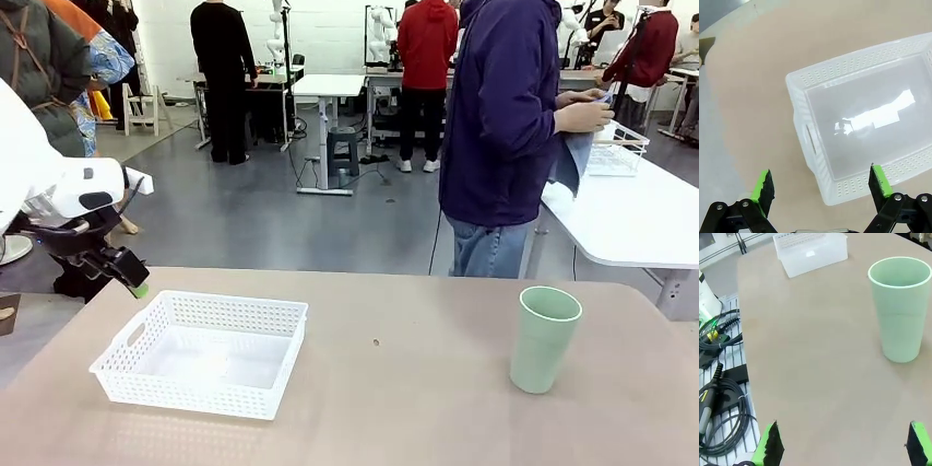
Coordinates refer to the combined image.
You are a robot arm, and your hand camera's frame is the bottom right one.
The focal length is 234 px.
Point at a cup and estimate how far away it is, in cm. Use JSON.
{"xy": [899, 309], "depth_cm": 29.5}
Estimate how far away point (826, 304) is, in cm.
54.0
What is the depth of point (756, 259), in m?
0.85
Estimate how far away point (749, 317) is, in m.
0.57
